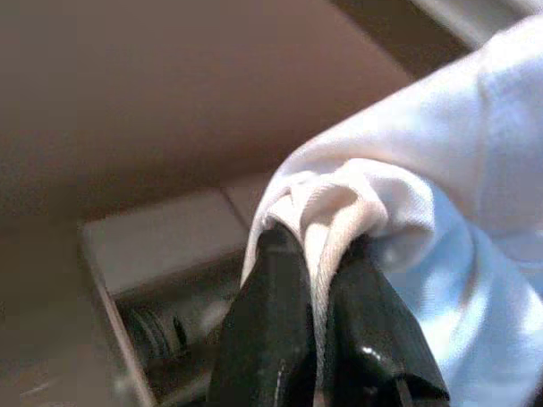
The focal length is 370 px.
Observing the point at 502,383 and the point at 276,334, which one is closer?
the point at 276,334

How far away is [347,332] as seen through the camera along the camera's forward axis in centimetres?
6.2

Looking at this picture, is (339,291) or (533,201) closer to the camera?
(339,291)

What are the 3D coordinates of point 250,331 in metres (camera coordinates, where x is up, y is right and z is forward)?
(-0.022, -0.004, 0.062)

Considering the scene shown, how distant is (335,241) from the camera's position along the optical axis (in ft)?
0.241

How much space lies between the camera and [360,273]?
0.229 feet

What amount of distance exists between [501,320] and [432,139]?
0.050 metres

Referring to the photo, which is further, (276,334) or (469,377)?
(469,377)

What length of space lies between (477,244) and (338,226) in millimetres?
45

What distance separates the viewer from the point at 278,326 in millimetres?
62

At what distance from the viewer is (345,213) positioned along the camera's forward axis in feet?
0.254

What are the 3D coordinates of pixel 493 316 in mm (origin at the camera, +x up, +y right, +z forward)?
(-29, 56, 90)

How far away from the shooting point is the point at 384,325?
0.204ft

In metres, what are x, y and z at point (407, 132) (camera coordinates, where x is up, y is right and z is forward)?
(0.017, 0.033, 0.088)

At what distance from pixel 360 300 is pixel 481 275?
4.5cm

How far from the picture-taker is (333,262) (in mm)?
72

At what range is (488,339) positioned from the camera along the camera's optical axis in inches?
3.53

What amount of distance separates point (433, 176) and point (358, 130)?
22 millimetres

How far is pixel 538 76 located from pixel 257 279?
0.243 ft

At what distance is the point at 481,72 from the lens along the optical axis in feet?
0.261
